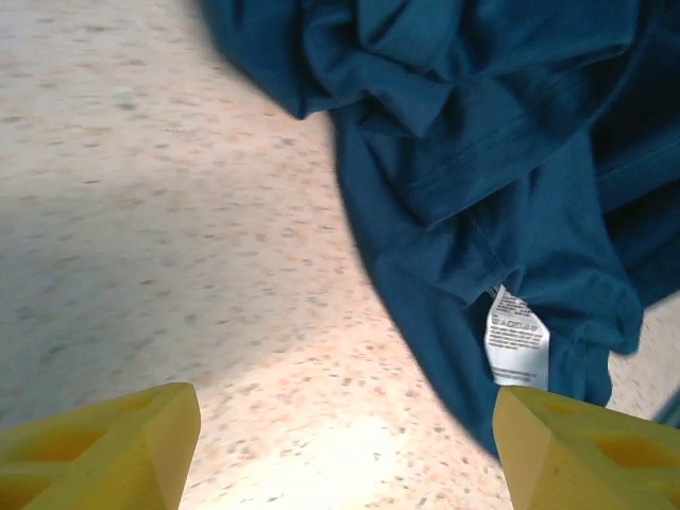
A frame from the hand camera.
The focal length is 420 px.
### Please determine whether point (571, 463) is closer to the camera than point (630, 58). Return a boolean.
True

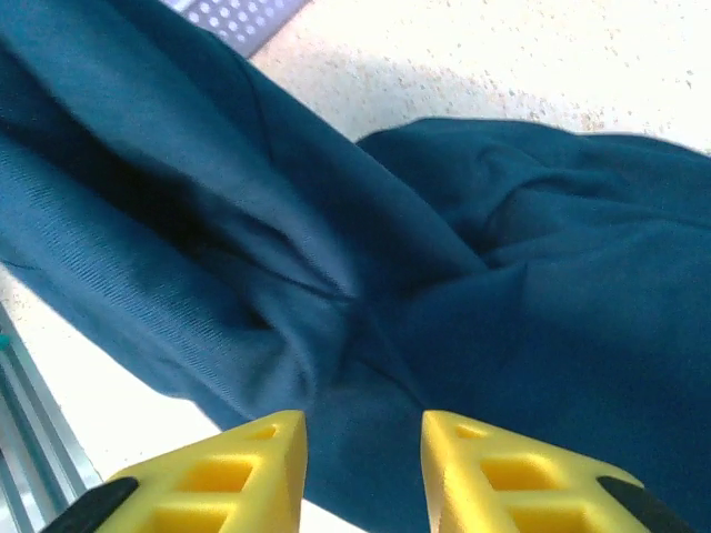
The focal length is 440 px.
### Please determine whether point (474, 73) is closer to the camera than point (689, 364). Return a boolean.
False

